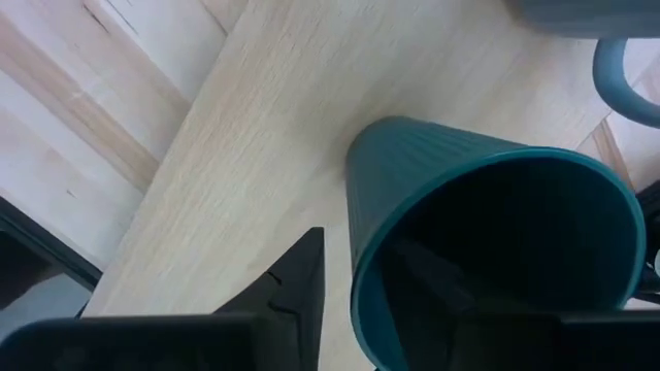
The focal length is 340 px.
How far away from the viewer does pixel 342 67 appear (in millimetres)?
168

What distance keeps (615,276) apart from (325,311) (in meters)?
0.166

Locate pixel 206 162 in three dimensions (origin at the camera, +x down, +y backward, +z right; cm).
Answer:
(-1.1, -17.9, -6.5)

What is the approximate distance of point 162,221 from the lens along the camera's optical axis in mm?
189

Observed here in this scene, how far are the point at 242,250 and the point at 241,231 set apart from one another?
0.044 feet

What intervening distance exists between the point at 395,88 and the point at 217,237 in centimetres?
13.0

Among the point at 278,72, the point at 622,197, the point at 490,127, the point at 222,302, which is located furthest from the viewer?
the point at 222,302

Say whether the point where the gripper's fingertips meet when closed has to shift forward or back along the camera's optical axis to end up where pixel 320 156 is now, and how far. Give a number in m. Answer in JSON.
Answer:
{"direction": "forward", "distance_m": 0.075}

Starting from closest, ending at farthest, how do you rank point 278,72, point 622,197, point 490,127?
point 622,197 → point 278,72 → point 490,127

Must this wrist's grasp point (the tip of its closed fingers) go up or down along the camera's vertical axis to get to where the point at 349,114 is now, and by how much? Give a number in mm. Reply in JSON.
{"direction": "up", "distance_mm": 55}

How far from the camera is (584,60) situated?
177 mm

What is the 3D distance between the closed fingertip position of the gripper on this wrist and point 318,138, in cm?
8.5

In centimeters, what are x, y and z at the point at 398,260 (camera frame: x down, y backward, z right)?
(2.0, -8.9, 1.9)

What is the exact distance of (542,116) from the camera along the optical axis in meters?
0.188

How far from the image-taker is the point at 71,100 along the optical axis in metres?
0.204

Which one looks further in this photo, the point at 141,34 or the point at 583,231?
the point at 141,34

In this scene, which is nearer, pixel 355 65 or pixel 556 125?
pixel 355 65

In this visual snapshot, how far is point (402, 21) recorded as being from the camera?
0.532 ft

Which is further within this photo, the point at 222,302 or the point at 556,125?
the point at 222,302

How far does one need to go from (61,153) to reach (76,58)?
0.204 feet

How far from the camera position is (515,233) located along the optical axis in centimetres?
13.0

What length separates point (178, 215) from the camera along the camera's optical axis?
18.9 cm

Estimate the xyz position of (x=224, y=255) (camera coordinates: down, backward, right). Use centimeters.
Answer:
(4.3, -20.1, -6.2)

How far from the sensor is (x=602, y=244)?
0.322ft

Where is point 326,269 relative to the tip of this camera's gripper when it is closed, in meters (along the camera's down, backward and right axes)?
(0.036, -0.103, -0.012)

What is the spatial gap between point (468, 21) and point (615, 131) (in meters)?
0.168

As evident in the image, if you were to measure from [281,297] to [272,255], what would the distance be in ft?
0.477
